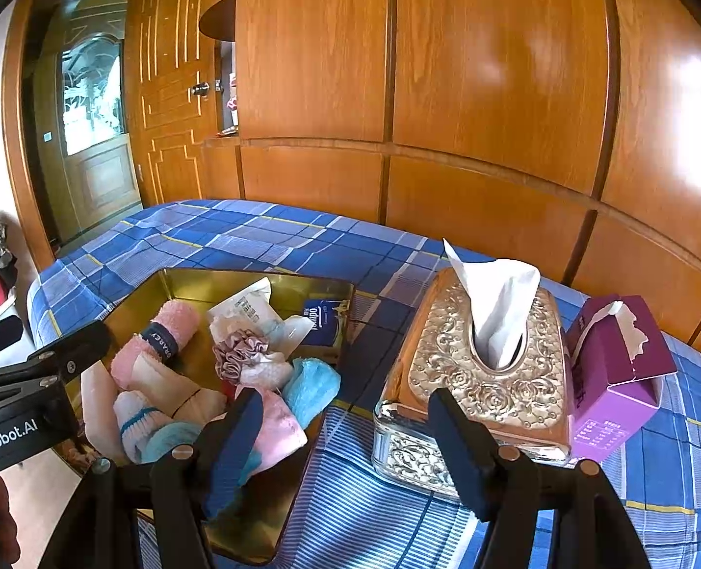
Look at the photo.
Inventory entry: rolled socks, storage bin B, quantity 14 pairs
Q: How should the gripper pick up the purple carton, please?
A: Grip it gently by its sides, since it looks like thin cardboard that could crush and its top is already torn.
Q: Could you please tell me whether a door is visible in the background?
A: Yes, there is a wooden door in the background on the left.
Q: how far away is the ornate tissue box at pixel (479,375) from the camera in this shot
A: 0.152 meters
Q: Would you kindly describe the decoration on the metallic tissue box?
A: It is covered in raised, embossed flowers and scrolling leaves.
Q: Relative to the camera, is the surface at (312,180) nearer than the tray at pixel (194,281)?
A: no
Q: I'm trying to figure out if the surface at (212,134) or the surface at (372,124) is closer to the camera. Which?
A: the surface at (372,124)
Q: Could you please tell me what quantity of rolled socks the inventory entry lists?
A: 14 pairs
